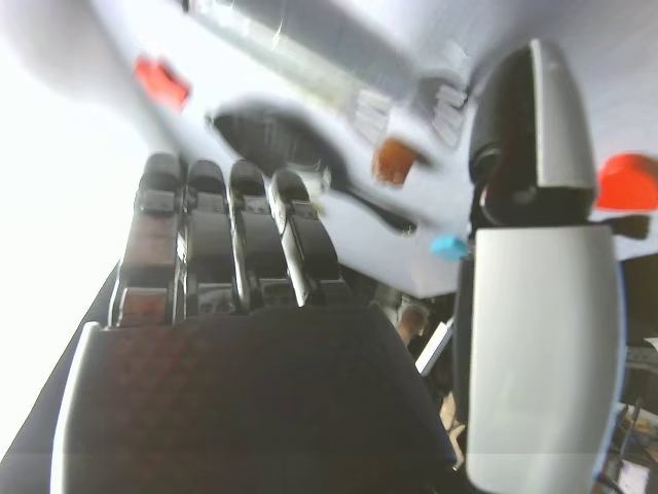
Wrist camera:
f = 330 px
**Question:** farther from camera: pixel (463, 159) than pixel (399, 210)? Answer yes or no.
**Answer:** no

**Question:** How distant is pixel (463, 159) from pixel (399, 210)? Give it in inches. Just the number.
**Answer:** 6.1

